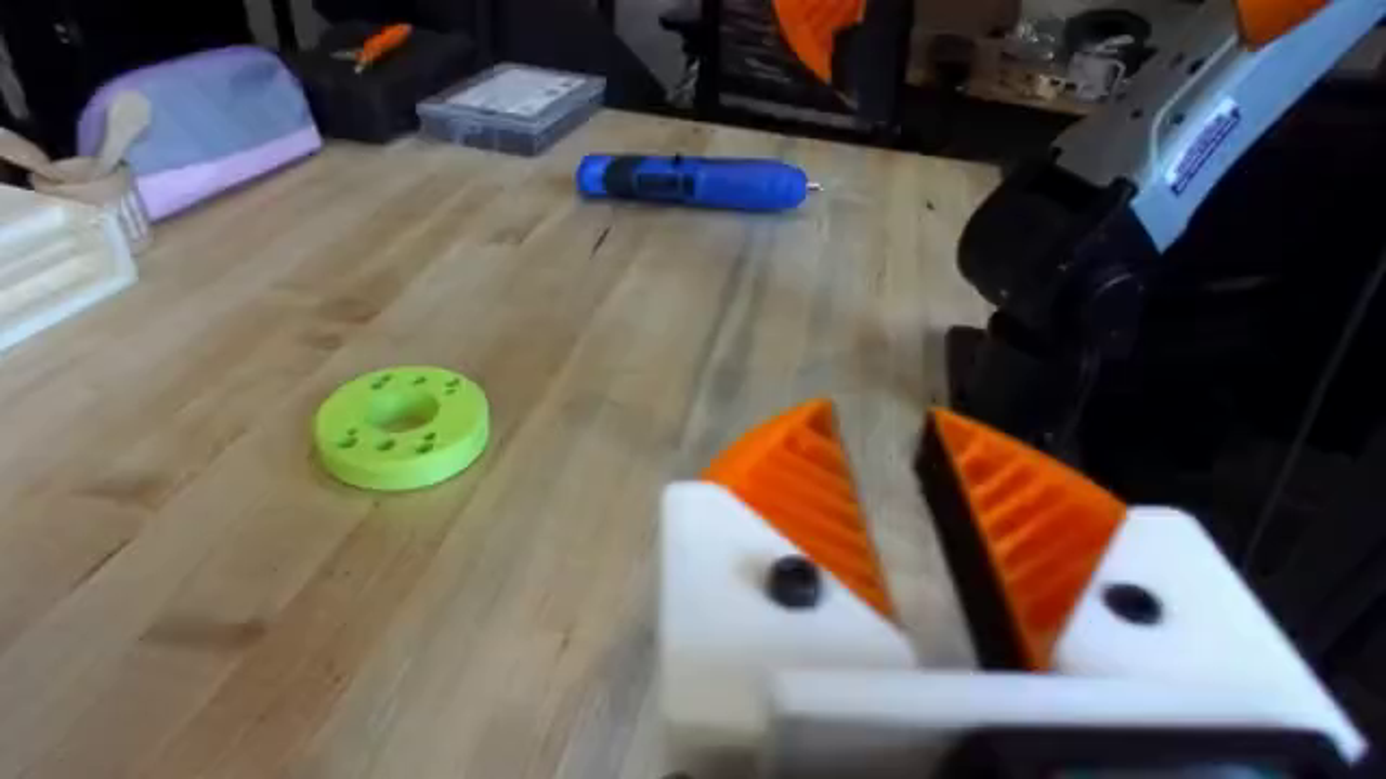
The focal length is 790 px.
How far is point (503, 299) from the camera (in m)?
0.56
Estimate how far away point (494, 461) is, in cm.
42.4
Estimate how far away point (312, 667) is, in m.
0.32
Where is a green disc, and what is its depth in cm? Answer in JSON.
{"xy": [406, 425], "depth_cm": 43.1}
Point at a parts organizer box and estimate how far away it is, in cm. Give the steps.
Location: (514, 98)
Edge pixels: (434, 95), (586, 120)
Apparent size = √((586 − 434)² + (120 − 95)²) = 154 px
Physical size ≈ 16.0 cm
Distance = focal length × physical size ÷ apparent size = 790 × 16.0 ÷ 154 = 82.1 cm
